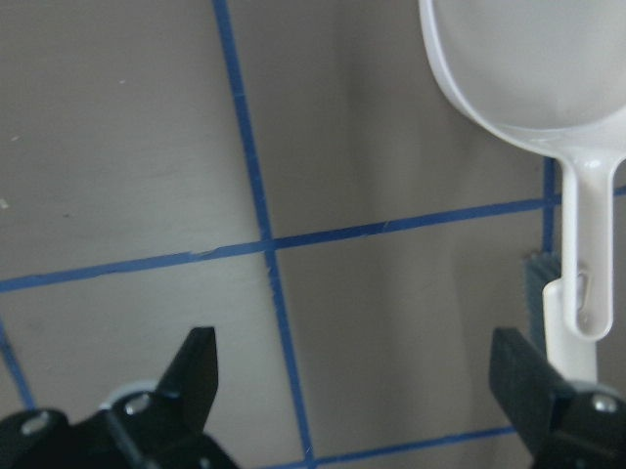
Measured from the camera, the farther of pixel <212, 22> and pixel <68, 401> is pixel <68, 401>.
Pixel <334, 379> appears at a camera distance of 0.403 m.
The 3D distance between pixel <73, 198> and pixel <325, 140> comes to 0.192 m.
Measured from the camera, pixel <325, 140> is 0.339 m away.
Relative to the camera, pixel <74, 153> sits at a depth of 0.326 m.
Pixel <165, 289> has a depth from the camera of 0.366 m.
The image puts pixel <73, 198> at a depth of 0.336 m.
